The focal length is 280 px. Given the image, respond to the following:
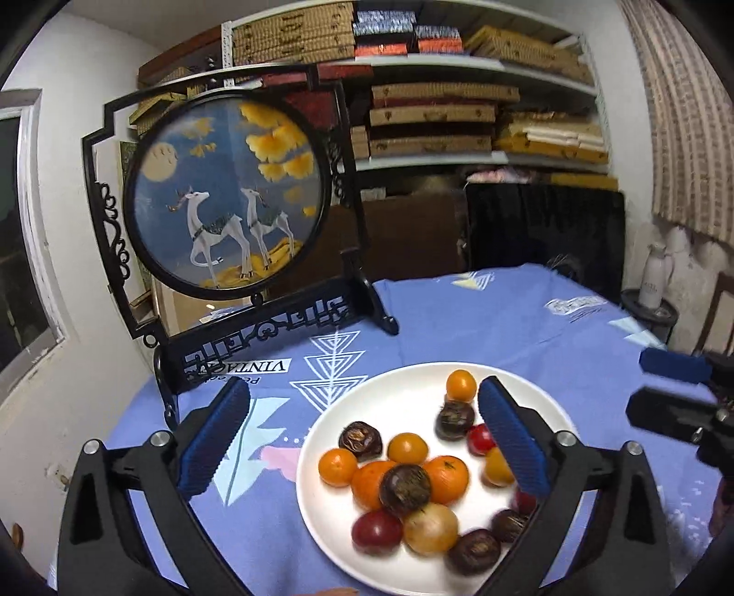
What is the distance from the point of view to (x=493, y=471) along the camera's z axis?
180 millimetres

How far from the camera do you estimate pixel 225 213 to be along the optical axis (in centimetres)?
33.7

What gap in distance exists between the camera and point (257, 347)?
0.42 metres

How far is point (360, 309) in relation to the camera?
506 millimetres

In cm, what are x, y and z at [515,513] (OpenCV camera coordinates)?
(11.2, 15.5, 13.9)

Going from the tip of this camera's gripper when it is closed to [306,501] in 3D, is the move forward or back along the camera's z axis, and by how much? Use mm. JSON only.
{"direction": "forward", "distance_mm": 48}

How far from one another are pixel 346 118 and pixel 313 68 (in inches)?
4.13

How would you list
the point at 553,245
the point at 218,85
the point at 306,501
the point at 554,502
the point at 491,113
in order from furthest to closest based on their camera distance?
the point at 553,245
the point at 491,113
the point at 218,85
the point at 306,501
the point at 554,502

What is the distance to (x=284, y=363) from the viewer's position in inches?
16.48

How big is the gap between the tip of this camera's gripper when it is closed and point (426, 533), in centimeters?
13.3

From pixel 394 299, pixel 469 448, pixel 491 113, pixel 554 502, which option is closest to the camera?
pixel 554 502

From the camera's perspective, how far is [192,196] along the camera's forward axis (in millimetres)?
306

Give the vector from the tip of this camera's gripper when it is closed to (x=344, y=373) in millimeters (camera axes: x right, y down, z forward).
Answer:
(-26, 66, 251)

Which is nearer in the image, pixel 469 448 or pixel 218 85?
pixel 469 448

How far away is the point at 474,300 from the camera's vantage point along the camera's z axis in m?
0.51

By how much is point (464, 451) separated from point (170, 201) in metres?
0.45

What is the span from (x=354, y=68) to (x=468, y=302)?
3.112ft

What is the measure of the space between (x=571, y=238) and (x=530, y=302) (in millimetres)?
877

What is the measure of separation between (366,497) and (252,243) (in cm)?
34.0

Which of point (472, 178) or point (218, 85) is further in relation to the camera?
point (472, 178)

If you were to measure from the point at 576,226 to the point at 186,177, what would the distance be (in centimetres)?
139.3

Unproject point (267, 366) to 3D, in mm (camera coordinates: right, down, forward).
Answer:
(-149, 101, 414)

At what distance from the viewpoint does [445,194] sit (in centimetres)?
106.5

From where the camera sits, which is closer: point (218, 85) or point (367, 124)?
point (218, 85)

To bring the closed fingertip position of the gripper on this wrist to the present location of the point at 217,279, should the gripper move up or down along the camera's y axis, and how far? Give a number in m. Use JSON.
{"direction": "up", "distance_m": 0.065}

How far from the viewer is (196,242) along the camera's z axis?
328 mm

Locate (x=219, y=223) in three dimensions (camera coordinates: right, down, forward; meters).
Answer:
(-0.195, -0.106, 0.338)
